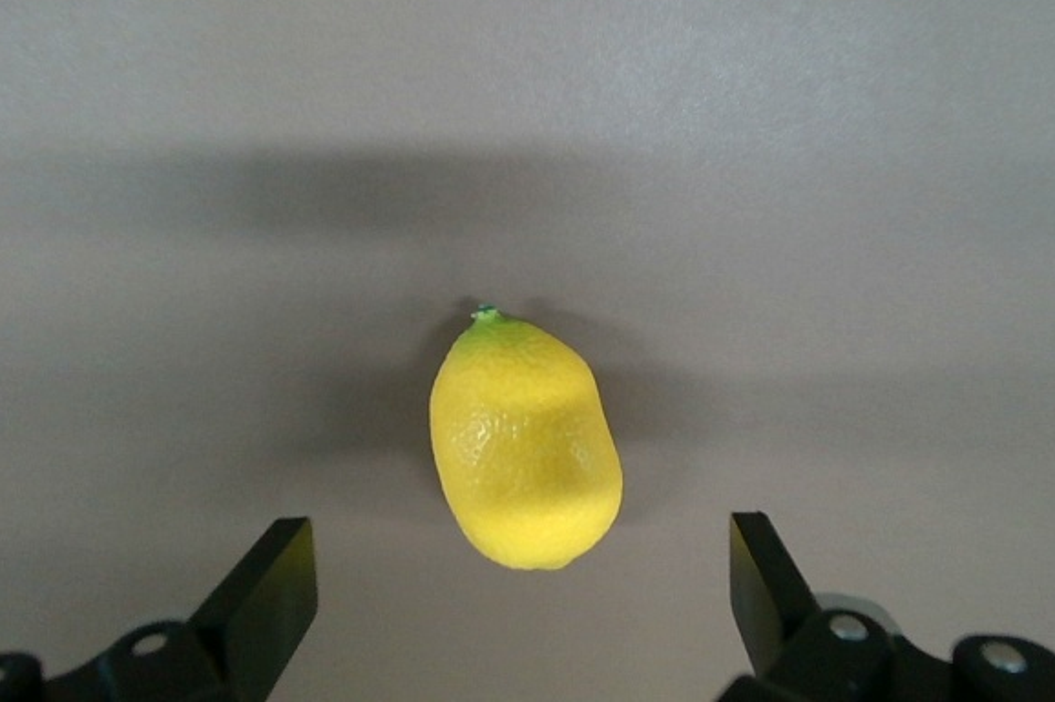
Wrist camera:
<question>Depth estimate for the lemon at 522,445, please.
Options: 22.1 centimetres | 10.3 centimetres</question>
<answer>22.1 centimetres</answer>
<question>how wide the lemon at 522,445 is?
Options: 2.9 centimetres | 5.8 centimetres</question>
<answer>5.8 centimetres</answer>
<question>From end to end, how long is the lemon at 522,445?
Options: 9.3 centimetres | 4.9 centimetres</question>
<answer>9.3 centimetres</answer>
